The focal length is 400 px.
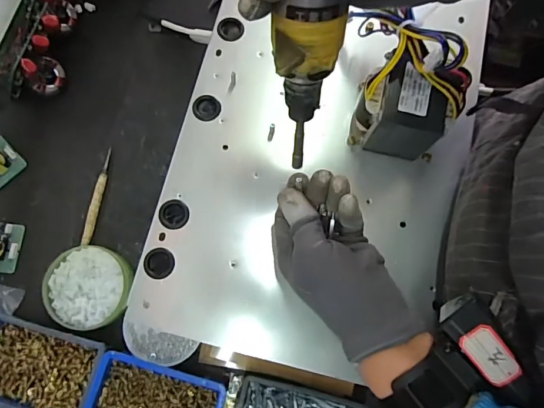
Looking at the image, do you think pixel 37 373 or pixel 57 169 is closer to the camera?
pixel 37 373

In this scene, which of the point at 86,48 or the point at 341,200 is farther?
the point at 86,48

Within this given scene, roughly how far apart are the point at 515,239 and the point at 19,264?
55.4 cm

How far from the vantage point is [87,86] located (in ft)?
1.925

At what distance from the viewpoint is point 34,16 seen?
53.2cm

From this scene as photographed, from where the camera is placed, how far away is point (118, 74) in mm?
601

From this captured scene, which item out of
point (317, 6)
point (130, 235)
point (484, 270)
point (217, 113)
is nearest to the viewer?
point (317, 6)

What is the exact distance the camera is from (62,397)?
44.5 cm

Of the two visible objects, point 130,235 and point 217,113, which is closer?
point 217,113

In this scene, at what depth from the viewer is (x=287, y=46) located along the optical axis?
223 mm

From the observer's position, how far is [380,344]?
278 mm

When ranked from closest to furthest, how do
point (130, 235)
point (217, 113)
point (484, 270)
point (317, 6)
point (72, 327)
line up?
point (317, 6) < point (484, 270) < point (217, 113) < point (72, 327) < point (130, 235)

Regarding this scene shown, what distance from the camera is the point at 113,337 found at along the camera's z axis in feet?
1.623

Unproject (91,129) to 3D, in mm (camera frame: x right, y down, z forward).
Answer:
(-260, -107, 568)

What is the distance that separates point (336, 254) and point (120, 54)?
0.487 m

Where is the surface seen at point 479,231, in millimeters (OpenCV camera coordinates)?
(161, 22, 326)

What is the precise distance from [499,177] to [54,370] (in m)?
0.494

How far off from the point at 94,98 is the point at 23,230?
21.3 centimetres

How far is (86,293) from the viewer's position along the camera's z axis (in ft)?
1.618

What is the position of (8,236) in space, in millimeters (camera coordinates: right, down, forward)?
(-347, 42, 515)

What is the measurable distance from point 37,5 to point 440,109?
522mm

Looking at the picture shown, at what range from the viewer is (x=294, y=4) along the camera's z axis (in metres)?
0.206

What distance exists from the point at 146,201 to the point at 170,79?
193 millimetres
